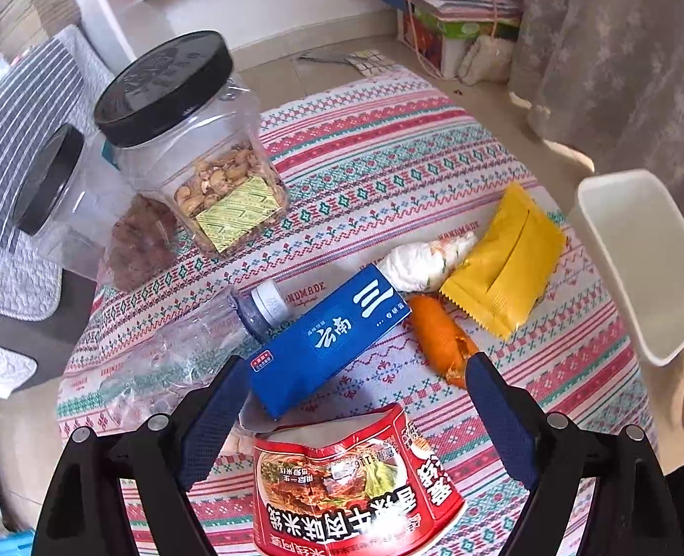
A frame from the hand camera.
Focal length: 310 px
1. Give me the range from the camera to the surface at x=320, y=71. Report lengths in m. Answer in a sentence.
The surface at x=320, y=71 sits 0.772 m from the camera.
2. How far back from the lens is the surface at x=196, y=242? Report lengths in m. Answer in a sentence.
The distance between the lens and the surface at x=196, y=242 is 0.241 m.
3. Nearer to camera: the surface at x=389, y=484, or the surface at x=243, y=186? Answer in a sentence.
Comparing the surface at x=389, y=484 with the surface at x=243, y=186, the nearer to the camera is the surface at x=389, y=484.
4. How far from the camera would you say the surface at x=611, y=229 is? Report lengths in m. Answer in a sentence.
As far as I can tell, the surface at x=611, y=229 is 0.325 m from the camera.
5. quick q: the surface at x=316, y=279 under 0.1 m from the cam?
Nope
